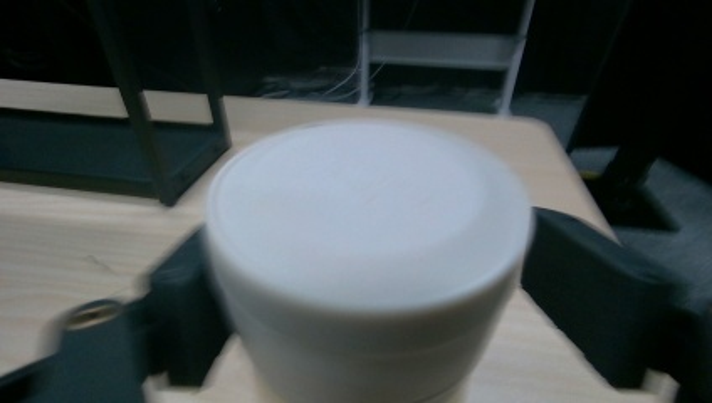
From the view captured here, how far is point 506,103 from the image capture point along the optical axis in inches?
78.69

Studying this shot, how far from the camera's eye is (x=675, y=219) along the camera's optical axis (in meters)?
1.251

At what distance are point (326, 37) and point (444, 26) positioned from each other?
707 mm

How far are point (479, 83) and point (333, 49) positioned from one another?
917 mm

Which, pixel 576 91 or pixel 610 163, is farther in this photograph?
pixel 576 91

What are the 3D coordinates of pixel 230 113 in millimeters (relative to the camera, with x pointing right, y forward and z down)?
(-153, 447, -108)

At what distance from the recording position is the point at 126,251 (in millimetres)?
238

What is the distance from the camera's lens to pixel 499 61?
193.6 centimetres

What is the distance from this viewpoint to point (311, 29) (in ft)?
7.171

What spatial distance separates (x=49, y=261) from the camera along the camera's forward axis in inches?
9.01

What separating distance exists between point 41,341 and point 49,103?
16.03 inches

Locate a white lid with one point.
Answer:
[365, 205]

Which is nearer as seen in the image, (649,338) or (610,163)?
(649,338)

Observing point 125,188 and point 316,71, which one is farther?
point 316,71

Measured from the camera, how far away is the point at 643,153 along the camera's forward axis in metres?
1.152

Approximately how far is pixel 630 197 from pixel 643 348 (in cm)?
158.6

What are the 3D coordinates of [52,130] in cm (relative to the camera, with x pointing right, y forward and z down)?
(-31.4, 37.6, -7.4)

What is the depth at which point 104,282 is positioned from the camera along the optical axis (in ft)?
0.706
